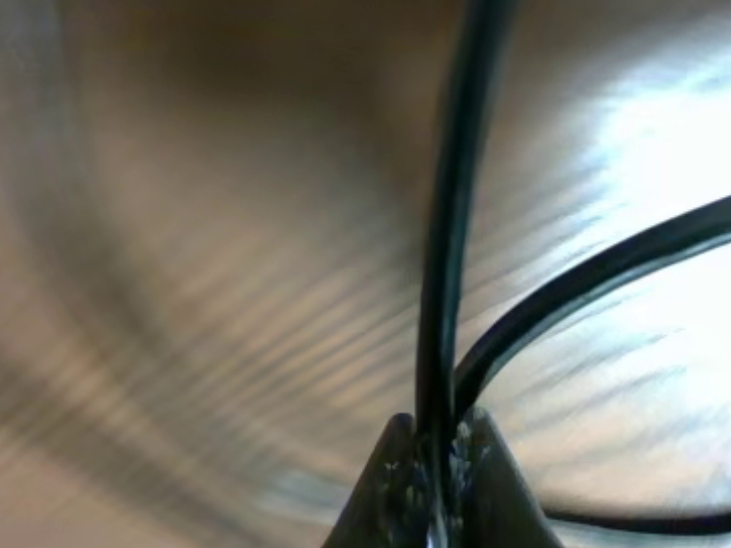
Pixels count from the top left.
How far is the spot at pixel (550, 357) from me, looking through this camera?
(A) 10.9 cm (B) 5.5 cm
A
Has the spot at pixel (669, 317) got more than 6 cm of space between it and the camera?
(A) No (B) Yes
B
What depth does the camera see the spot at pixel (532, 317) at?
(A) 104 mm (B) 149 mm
A
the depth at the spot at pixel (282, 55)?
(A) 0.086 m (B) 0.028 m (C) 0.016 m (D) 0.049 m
A
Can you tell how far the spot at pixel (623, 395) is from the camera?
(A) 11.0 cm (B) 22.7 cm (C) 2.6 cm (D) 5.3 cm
A
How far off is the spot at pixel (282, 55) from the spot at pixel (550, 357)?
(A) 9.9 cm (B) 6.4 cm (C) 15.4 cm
B
